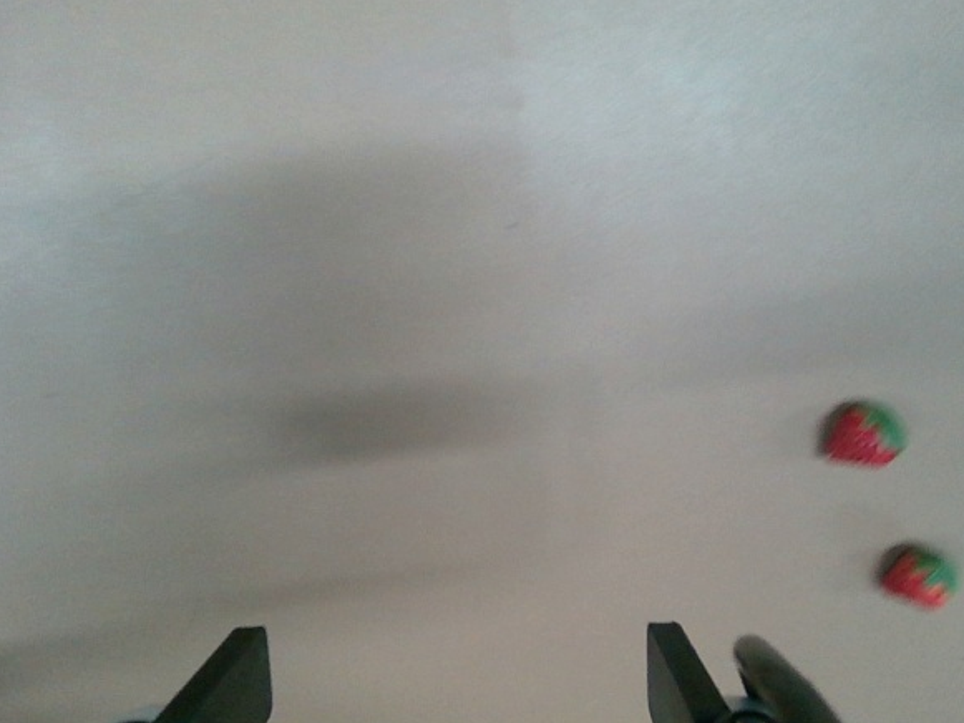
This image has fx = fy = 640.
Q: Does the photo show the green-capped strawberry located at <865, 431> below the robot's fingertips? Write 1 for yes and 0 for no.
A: 0
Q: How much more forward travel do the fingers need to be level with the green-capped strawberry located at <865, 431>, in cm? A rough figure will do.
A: 16 centimeters
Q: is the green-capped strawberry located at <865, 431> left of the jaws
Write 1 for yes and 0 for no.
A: 0
